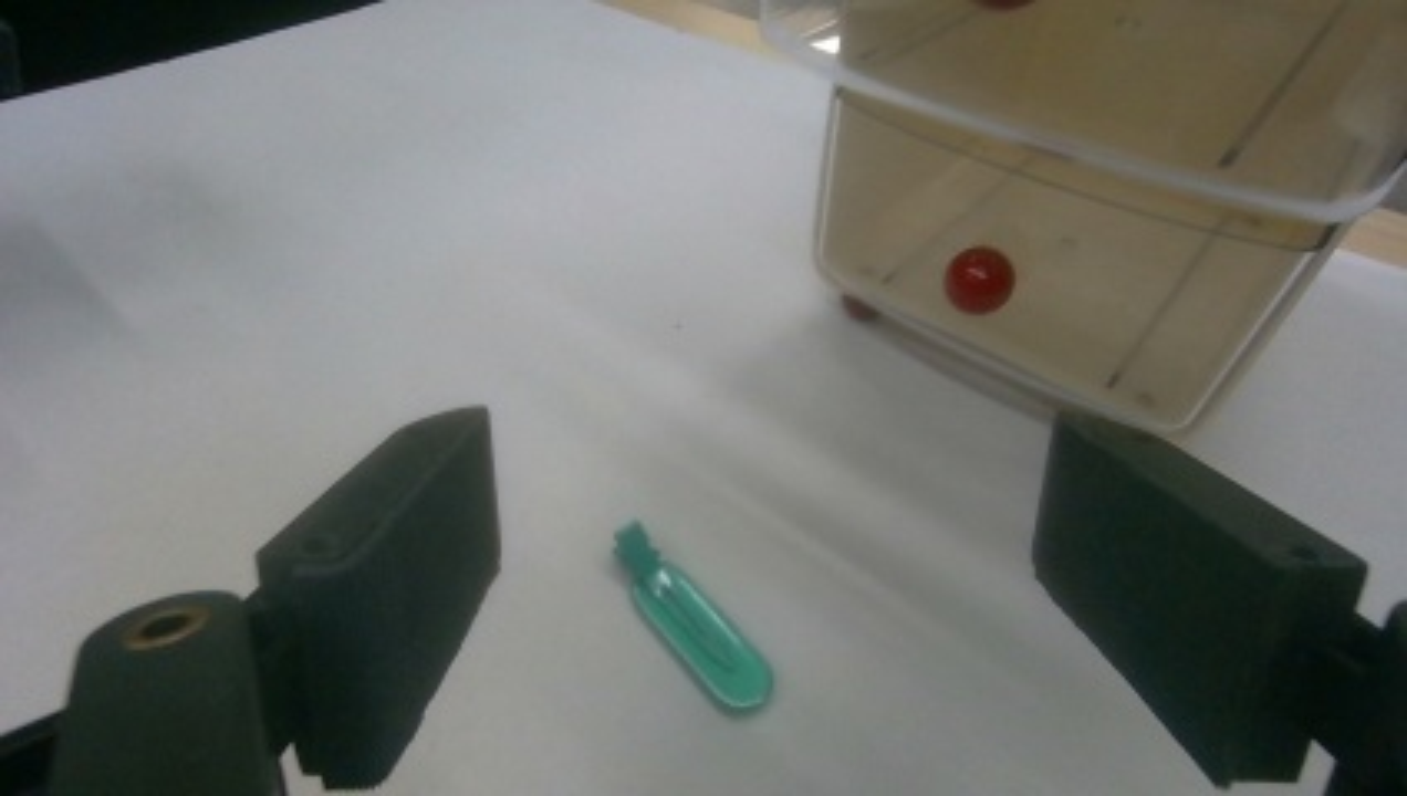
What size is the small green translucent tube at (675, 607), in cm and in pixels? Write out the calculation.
True size ≈ 5.5 cm
Edges: (615, 539), (761, 706)
Size in the image = √((761 − 615)² + (706 − 539)²) = 222 px
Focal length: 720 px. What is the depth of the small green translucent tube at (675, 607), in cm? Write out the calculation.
Distance = focal length × true size / size in the image = 720 × 5.5 / 222 = 17.8 cm
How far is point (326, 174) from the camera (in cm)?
34.0
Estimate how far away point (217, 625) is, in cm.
6.0
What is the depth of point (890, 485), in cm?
21.3
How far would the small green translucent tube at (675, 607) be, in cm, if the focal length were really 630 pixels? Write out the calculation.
Distance = focal length × true size / size in the image = 630 × 5.5 / 222 = 15.6 cm
